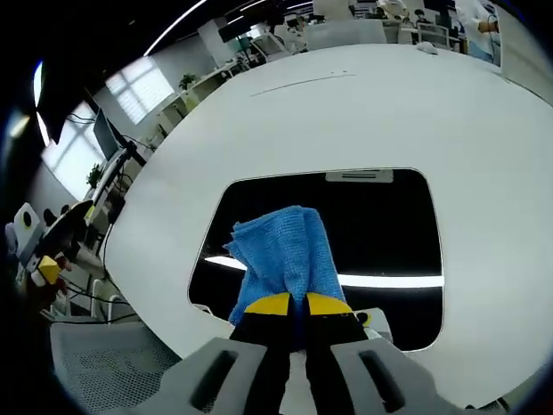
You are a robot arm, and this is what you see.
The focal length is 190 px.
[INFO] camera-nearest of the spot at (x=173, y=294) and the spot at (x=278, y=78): spot at (x=173, y=294)
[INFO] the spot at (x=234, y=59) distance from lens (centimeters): 305.1
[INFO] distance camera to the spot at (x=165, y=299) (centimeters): 18.5
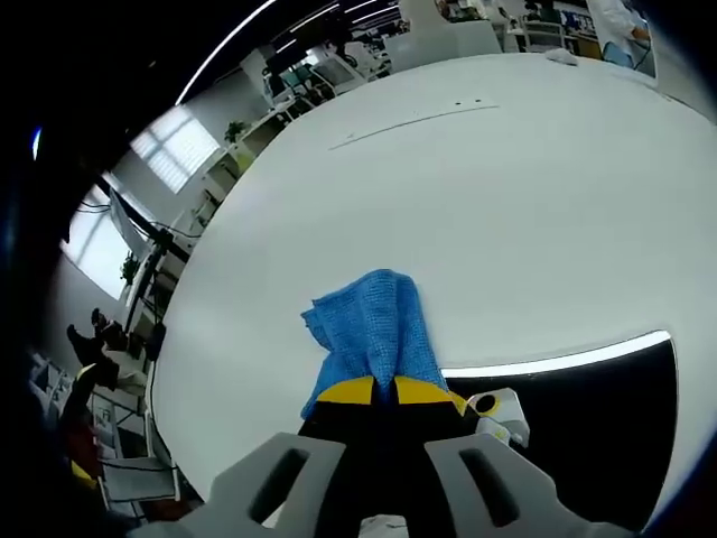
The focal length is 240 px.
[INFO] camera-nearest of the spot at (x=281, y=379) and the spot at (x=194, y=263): spot at (x=281, y=379)
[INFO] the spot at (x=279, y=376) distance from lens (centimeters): 17.2
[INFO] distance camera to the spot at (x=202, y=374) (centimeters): 22.1
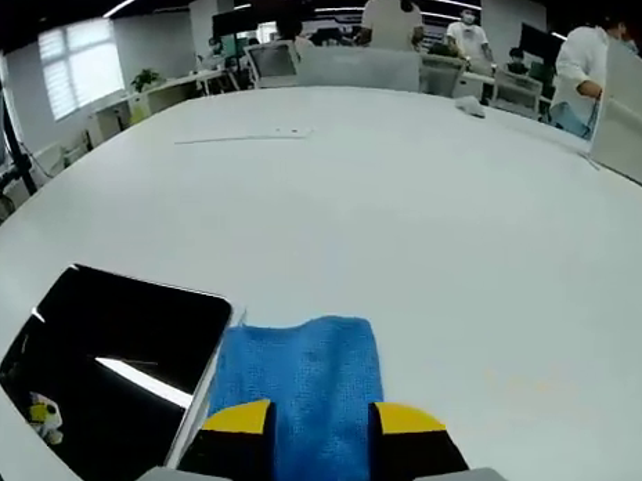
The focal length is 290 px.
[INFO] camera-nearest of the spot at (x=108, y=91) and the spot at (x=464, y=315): spot at (x=464, y=315)
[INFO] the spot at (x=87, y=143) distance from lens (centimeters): 356.6
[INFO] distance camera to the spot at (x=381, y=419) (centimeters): 8.6
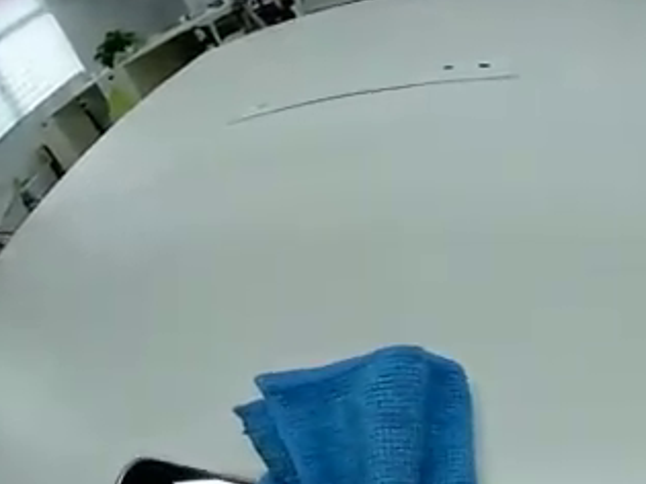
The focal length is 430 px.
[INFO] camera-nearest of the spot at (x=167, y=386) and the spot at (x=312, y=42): spot at (x=167, y=386)
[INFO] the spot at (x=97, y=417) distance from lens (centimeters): 20.7
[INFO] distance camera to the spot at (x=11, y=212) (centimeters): 369.5
